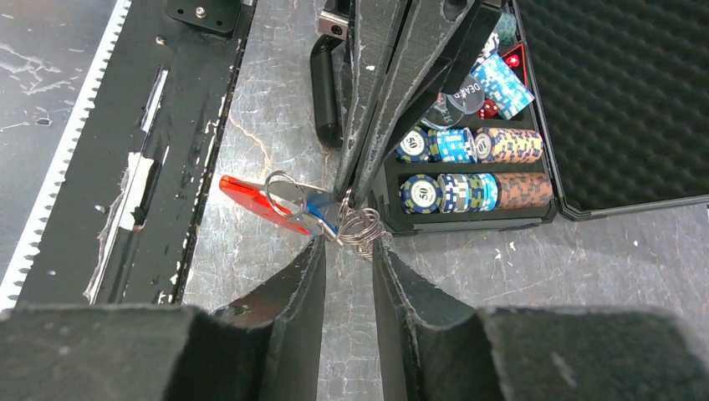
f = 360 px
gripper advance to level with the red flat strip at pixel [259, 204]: 4 cm
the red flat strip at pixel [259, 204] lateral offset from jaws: left 5 cm
